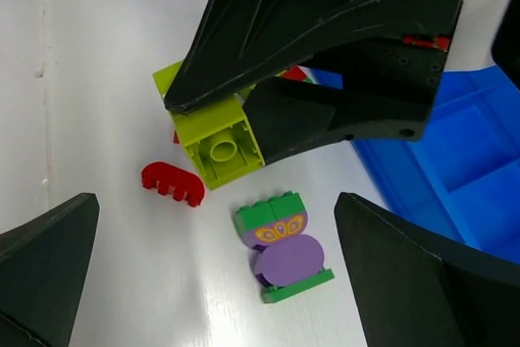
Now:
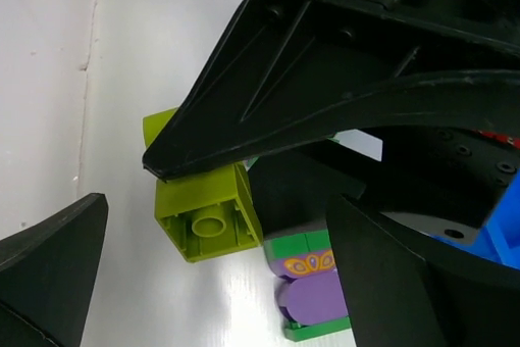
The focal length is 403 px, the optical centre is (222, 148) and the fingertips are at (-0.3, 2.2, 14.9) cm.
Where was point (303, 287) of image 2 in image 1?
[274, 252]
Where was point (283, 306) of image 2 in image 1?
[259, 273]
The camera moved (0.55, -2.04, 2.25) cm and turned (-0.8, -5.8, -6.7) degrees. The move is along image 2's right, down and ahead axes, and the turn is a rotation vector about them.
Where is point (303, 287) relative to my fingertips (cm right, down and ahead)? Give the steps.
Same point in image 1: (274, 252)
Lens distortion: small
With the camera's turn undone = (274, 252) rotated by (0.8, 5.8, 6.7) degrees = (303, 256)
Disparity in y = 256 - 287 = -31 px
Pixels from centre = 256 - 148 = 108 px
Depth = (focal length * move down - pixels from centre * move ahead) / disparity = (403 * (-2.04) - 108 * 2.25) / (-31) = (-822.12 - 243) / (-31) = -1065.12 / (-31) = 34.4 cm
Right of the camera = (x - centre x) * depth / focal length = (303 - 222) * 34.4 / 403 = 6.9 cm
Down from the camera = (y - centre y) * depth / focal length = (287 - 148) * 34.4 / 403 = 11.9 cm
From the fingertips = (right, down, depth) - fingertips = (6.9, 11.9, 34.4) - (-0.3, 2.2, 14.9) = (7.2, 9.7, 19.5) cm
Would closing now pinch that exact spot? no
